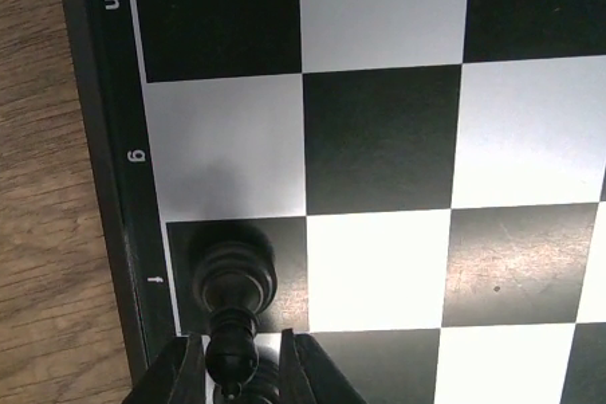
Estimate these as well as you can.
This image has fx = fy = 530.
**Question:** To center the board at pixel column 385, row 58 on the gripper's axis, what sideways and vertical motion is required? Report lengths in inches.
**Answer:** right 1.1 inches and up 1.9 inches

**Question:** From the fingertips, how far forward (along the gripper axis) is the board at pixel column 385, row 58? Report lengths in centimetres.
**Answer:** approximately 3.2 centimetres

